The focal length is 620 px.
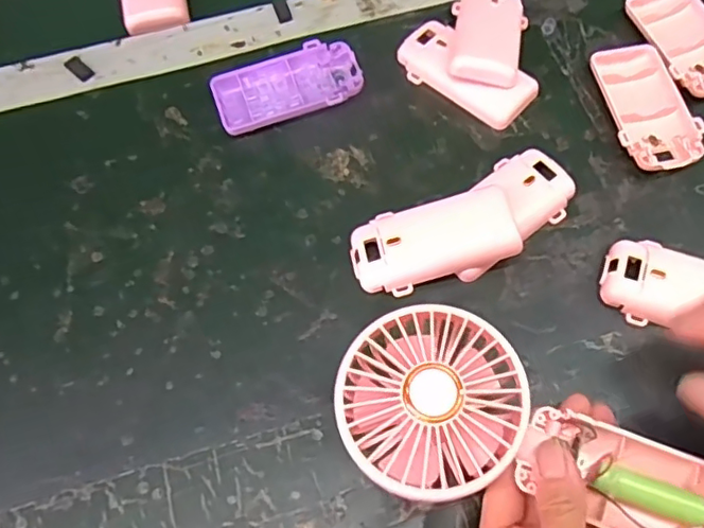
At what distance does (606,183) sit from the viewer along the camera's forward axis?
37.4cm

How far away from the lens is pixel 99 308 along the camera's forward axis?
363mm

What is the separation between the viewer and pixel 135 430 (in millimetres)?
335

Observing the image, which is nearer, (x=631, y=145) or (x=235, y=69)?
(x=631, y=145)

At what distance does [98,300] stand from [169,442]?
0.09m

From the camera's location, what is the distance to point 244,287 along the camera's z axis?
0.36m

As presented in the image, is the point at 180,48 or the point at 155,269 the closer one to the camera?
the point at 155,269

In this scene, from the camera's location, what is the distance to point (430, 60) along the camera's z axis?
411 millimetres

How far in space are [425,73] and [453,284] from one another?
0.502 feet

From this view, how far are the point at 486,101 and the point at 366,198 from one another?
0.332 ft

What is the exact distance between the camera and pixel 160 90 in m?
0.43

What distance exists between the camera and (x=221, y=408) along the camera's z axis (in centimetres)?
33.4

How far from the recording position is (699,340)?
26.7 cm

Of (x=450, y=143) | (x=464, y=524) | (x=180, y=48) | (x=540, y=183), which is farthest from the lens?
(x=180, y=48)

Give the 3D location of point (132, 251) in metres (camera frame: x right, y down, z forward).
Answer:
(-0.130, -0.007, 0.378)

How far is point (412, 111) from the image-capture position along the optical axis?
1.338 ft

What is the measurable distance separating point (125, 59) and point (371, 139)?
0.603ft

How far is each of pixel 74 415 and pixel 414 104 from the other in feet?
0.90

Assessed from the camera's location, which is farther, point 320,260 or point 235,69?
point 235,69

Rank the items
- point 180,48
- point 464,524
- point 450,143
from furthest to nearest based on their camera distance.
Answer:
point 180,48 > point 450,143 > point 464,524

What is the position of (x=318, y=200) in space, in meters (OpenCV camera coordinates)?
(-0.020, -0.039, 0.385)

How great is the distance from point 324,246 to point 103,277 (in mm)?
129

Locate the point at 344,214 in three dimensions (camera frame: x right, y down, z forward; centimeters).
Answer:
(-0.5, -3.0, 38.0)
